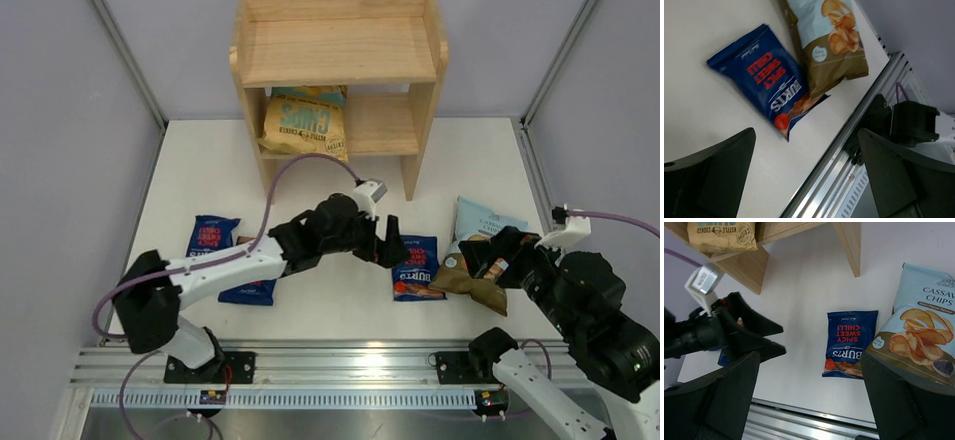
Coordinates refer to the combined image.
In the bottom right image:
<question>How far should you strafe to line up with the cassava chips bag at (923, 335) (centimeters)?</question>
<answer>right by 21.2 centimeters</answer>
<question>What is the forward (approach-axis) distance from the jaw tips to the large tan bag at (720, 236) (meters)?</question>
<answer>approx. 0.366 meters</answer>
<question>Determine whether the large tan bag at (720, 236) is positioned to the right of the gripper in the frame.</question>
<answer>no</answer>
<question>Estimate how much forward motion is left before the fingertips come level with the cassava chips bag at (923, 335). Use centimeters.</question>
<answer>approx. 12.6 centimeters</answer>
